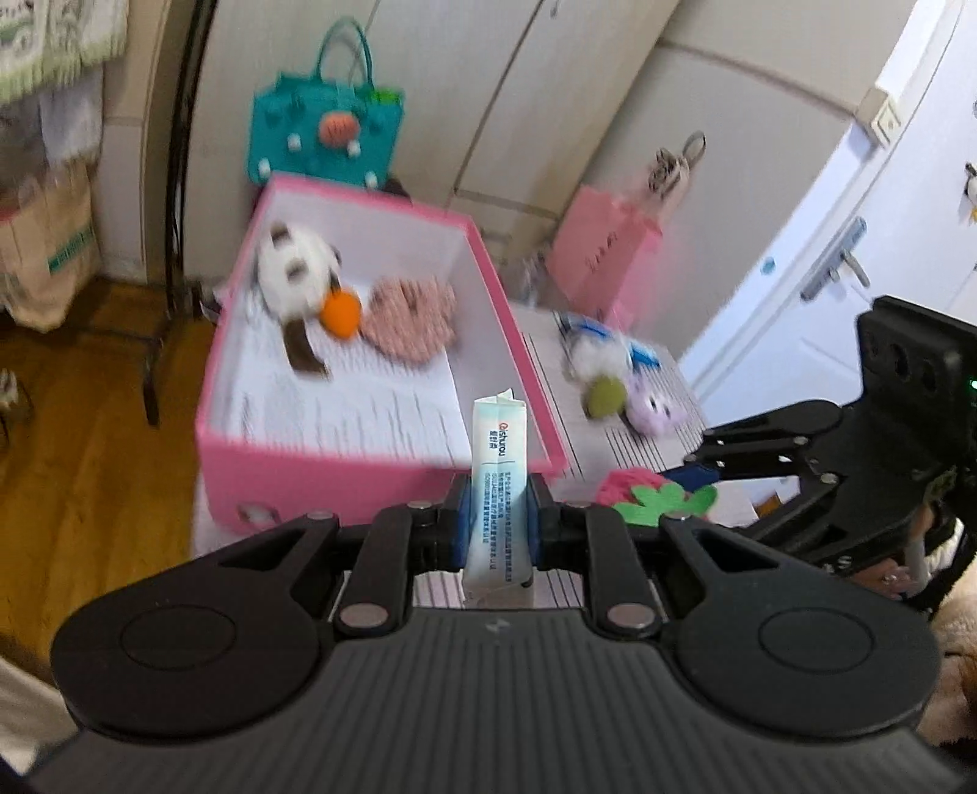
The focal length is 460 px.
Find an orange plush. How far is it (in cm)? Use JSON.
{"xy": [341, 313], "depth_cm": 39.0}
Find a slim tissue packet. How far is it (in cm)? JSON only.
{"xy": [500, 564], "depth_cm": 12.7}
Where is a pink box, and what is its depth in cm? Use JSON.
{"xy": [266, 475], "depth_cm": 19.8}
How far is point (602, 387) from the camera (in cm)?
48.6
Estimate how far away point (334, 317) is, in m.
0.39
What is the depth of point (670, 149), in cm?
94.5
